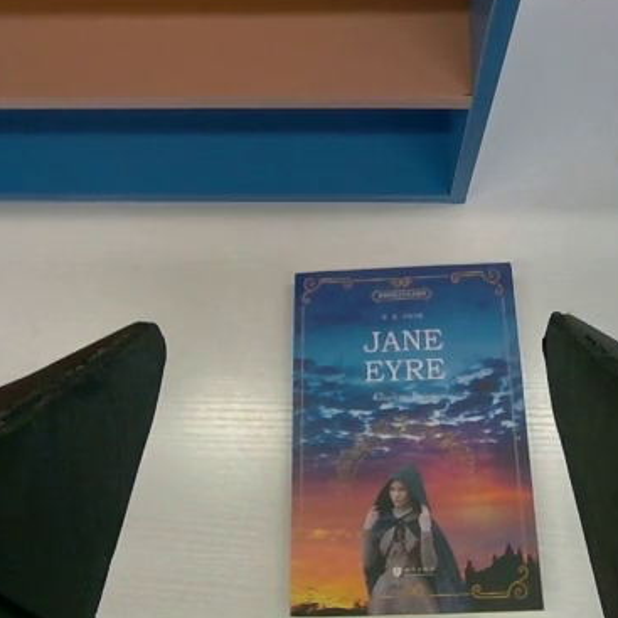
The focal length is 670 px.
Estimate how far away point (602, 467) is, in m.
0.113
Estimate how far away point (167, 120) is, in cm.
50.4
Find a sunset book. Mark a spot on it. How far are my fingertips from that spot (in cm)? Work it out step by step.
Where the fingertips would meet: at (352, 335), depth ~ 14.9 cm
Sunset book: at (415, 522), depth ~ 38.7 cm
Forward = object depth - fingertip depth = 38.7 - 14.9 = 23.8 cm
Right of the fingertips ~ 2.8 cm
Down from the fingertips ~ 14.1 cm
Straight-line distance = sqrt(forward**2 + right**2 + down**2) = sqrt(23.8**2 + 2.8**2 + 14.1**2) = 27.8 cm
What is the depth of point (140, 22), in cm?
37.3
